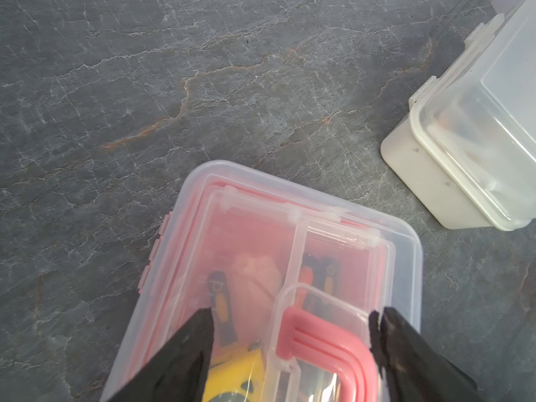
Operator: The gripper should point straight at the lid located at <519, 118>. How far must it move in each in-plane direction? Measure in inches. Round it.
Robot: right by 7 in; up by 2 in
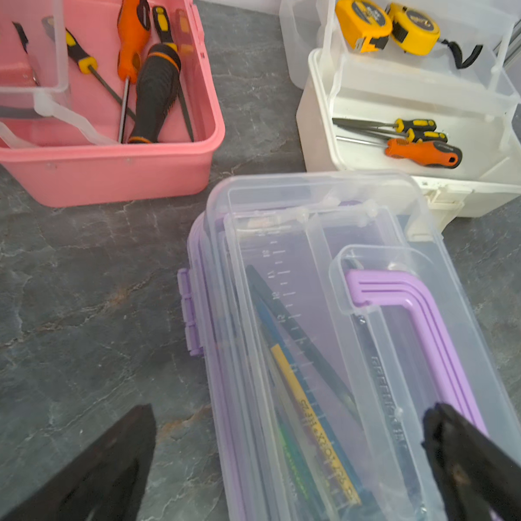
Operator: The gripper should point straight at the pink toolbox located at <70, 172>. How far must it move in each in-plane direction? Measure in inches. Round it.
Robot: left by 6 in; up by 2 in
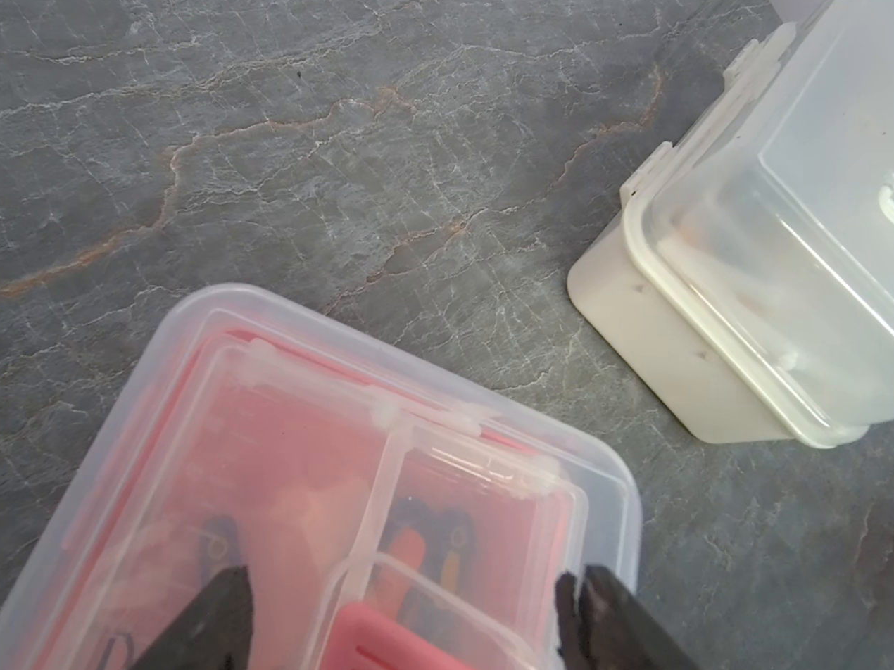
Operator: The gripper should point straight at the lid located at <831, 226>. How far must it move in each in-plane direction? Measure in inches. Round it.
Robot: right by 7 in; up by 1 in
